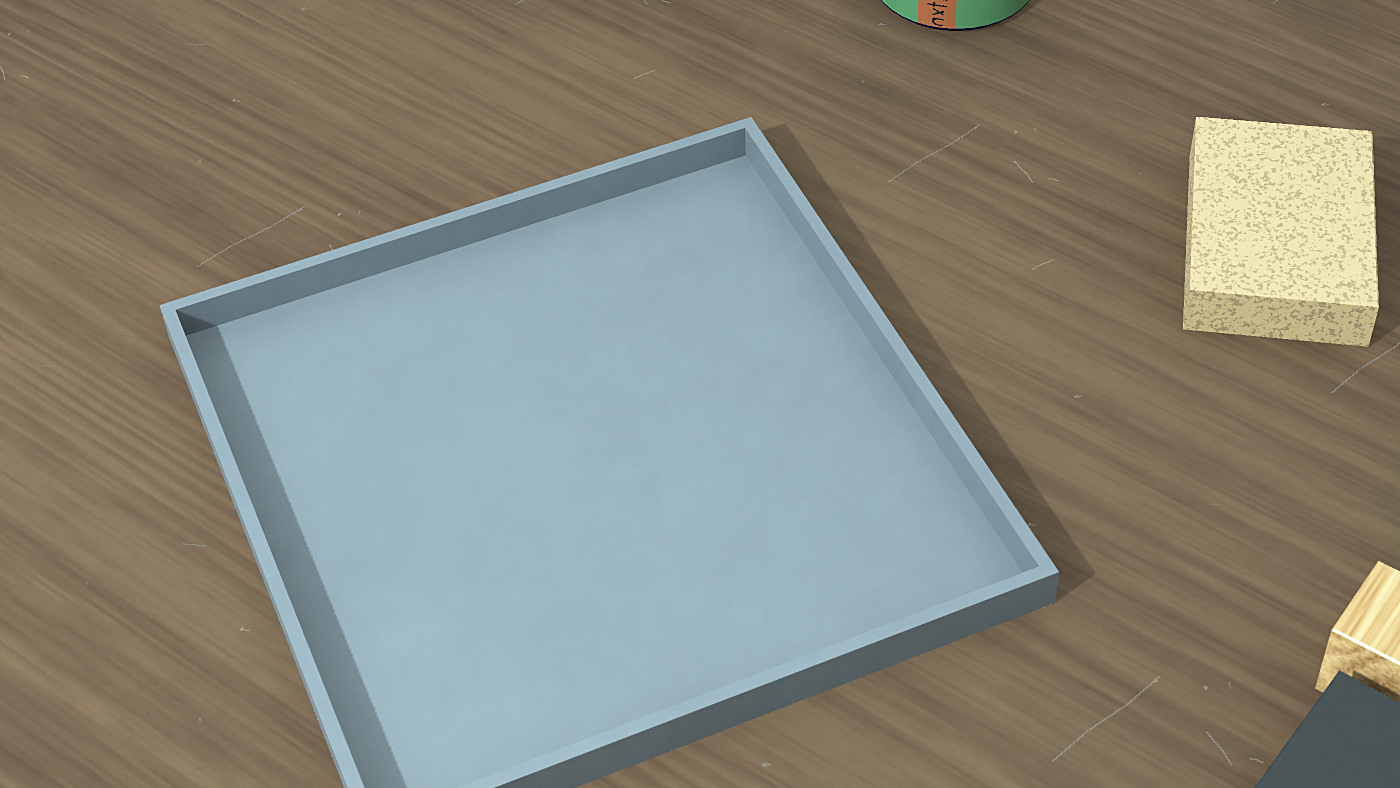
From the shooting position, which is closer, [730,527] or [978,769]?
[978,769]

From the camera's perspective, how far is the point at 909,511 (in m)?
0.991

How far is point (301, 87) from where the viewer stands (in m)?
1.187

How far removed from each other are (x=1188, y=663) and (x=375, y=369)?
1.236ft

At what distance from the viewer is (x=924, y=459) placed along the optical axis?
1.009 m

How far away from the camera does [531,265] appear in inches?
43.07

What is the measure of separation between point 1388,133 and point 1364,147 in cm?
5.2

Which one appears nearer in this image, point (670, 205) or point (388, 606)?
point (388, 606)

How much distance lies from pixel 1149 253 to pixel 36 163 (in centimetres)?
53.8

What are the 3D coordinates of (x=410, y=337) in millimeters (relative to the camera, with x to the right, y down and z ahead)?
(-131, -25, 1066)

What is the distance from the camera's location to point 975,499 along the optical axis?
0.992 metres

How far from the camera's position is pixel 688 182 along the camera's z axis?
3.699ft

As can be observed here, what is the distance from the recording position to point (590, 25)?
3.974 feet

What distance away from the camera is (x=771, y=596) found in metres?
0.964

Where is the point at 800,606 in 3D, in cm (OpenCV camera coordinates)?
(4.1, 8.6, 96.0)

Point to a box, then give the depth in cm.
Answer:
[1281,232], 105.8 cm

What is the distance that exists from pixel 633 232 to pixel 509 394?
0.113 metres

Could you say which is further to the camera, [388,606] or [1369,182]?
[1369,182]
